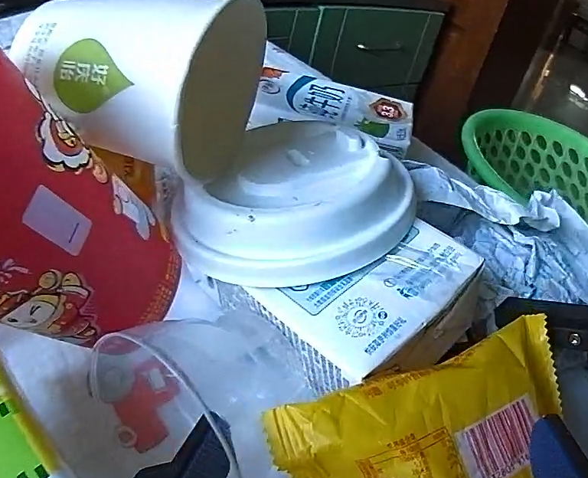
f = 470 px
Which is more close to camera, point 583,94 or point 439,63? Point 439,63
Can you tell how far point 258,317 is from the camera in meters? Around 0.159 m
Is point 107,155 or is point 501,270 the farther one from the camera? Point 501,270
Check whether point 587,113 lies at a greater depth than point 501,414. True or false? True
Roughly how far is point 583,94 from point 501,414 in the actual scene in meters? Around 4.324 m
